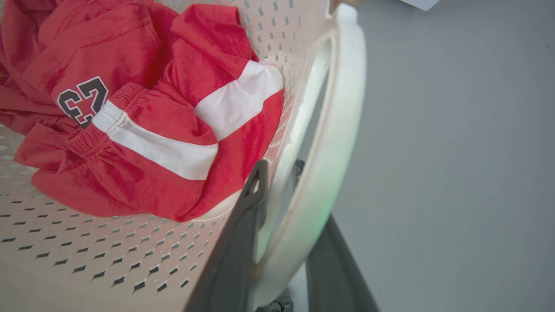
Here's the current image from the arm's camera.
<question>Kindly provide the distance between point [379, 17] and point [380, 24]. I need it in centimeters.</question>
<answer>1.8 cm</answer>
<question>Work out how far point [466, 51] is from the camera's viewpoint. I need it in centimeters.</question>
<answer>46.2 cm</answer>
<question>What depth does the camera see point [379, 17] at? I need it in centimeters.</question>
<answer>45.6 cm</answer>
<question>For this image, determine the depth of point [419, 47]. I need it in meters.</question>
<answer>0.458 m</answer>
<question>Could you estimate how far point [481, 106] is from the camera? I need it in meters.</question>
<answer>0.459 m</answer>
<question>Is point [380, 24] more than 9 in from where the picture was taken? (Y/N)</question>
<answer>Y</answer>
